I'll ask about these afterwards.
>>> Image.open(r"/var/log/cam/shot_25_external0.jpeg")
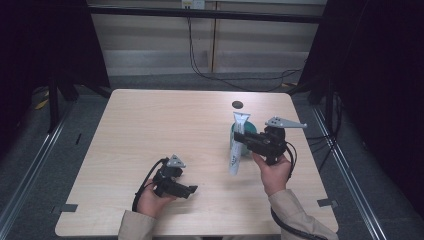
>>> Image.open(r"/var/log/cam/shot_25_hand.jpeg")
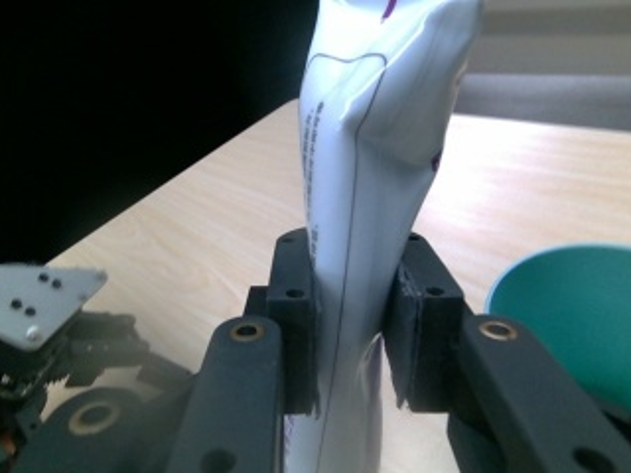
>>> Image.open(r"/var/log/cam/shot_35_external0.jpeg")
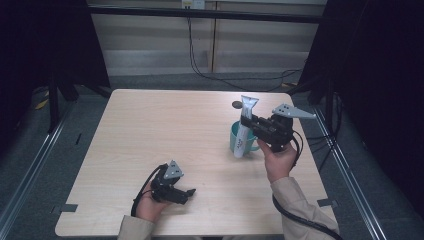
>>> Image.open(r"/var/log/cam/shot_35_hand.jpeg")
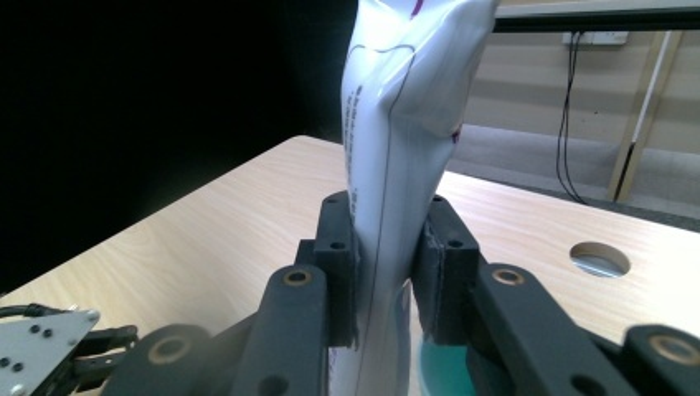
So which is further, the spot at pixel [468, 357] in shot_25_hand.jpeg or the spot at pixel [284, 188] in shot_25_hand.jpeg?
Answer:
The spot at pixel [284, 188] in shot_25_hand.jpeg.
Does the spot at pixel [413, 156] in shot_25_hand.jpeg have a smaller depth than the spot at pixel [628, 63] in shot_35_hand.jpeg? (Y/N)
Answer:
Y.
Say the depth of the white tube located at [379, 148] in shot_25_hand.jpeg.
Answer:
2.9 inches.
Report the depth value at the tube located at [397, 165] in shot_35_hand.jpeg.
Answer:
3.0 inches.
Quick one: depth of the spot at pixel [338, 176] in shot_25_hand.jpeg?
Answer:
3.0 inches.
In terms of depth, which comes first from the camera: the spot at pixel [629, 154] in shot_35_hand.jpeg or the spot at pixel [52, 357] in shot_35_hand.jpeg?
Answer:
The spot at pixel [52, 357] in shot_35_hand.jpeg.
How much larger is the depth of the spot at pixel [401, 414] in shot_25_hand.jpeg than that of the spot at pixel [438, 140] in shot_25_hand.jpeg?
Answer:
7.0 inches.
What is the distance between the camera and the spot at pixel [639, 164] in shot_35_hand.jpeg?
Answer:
52.4 inches.
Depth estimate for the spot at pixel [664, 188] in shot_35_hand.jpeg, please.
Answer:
52.8 inches.
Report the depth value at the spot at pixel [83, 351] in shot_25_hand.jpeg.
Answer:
10.2 inches.
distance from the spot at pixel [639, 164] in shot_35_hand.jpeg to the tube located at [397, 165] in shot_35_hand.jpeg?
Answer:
65.3 inches.
